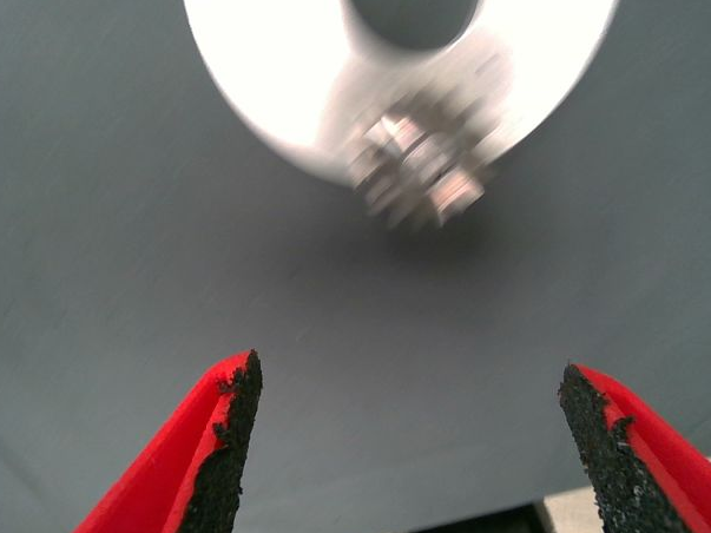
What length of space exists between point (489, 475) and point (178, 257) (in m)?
0.205

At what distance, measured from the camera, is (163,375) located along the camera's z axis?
0.211 m

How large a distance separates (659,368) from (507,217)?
0.127 metres

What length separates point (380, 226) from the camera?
184 mm

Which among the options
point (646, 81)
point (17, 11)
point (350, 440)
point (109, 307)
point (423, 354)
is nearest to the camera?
point (17, 11)

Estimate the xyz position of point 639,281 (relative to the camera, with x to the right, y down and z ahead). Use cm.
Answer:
(13.1, 0.7, 20.5)

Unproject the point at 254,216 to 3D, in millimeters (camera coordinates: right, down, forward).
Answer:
(-39, -19, 180)

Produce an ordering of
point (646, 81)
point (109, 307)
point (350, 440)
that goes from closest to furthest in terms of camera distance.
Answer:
point (646, 81) < point (109, 307) < point (350, 440)

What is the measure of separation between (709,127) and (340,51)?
0.148m

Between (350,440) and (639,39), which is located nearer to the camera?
(639,39)

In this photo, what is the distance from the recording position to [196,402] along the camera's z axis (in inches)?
3.08

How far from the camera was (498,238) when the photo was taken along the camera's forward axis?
19.0cm

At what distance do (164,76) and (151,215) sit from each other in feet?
0.168

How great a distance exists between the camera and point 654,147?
178 mm

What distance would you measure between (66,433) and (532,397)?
23.0 cm

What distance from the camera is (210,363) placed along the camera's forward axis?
8.25 inches

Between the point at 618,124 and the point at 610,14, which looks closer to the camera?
the point at 610,14

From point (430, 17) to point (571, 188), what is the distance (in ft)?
0.285

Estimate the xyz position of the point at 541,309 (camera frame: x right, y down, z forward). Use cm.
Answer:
(8.6, 2.0, 20.8)

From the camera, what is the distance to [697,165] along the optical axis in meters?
0.182

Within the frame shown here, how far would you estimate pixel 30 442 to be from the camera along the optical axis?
0.731 ft

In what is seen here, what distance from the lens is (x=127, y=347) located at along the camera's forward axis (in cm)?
20.2

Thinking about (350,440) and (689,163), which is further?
(350,440)
